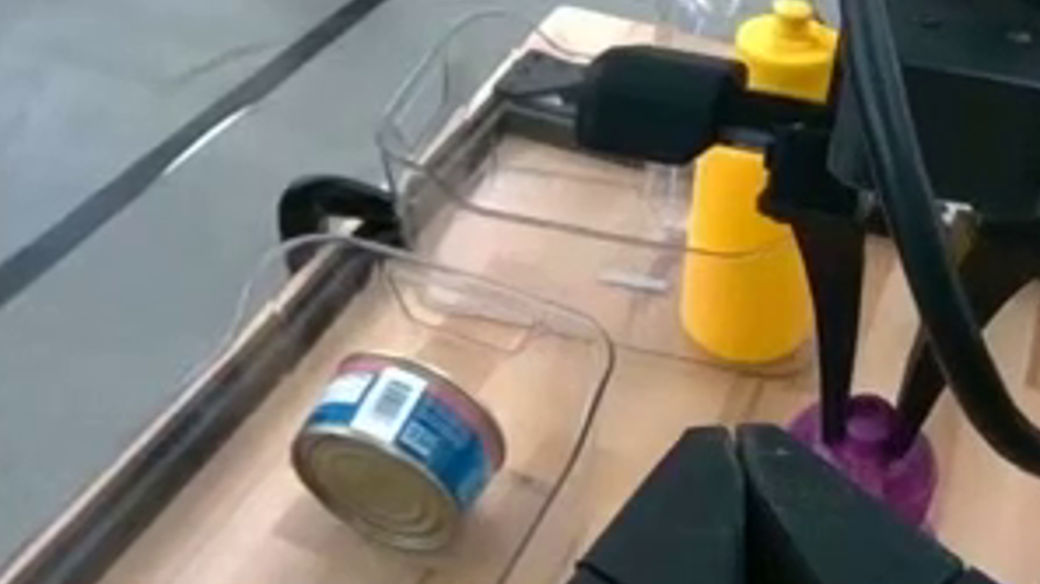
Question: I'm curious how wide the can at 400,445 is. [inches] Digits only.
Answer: 3.0

